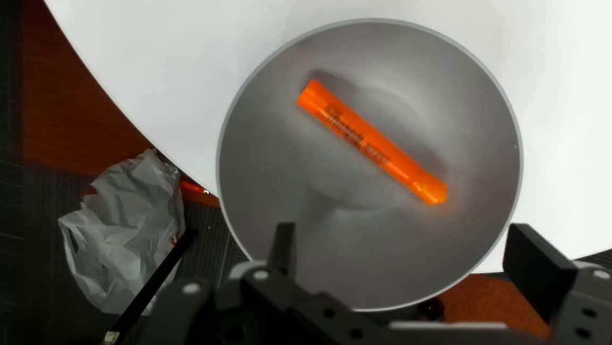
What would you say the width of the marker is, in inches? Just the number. 0.7
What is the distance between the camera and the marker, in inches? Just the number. 10.3
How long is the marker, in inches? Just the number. 4.9
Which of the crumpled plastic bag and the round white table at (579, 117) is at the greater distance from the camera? crumpled plastic bag
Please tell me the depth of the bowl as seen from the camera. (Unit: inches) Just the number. 9.9
